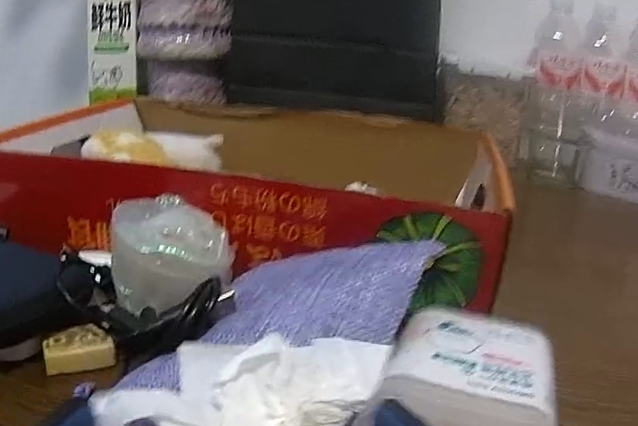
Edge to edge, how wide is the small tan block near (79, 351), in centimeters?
2.2 centimeters

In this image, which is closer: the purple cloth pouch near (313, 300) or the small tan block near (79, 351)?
The purple cloth pouch

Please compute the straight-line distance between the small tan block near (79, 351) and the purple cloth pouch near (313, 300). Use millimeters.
110 millimeters

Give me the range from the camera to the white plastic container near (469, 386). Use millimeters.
177 millimeters

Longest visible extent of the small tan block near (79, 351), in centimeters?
3.3 centimeters

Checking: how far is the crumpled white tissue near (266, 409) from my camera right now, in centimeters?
16.4 centimeters

